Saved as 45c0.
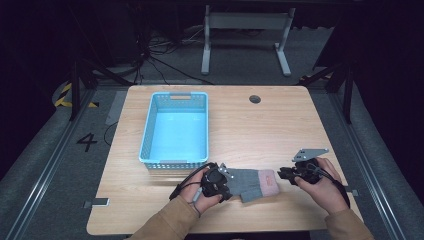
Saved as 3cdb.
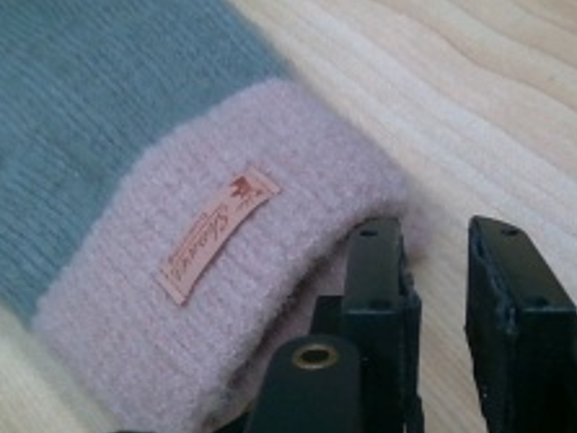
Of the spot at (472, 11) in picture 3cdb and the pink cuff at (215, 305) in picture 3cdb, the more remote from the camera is the spot at (472, 11) in picture 3cdb.
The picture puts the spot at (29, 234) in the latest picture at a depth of 6 in.
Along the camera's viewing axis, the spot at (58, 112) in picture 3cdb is 7 in out.
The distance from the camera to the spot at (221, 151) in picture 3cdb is 5 in.
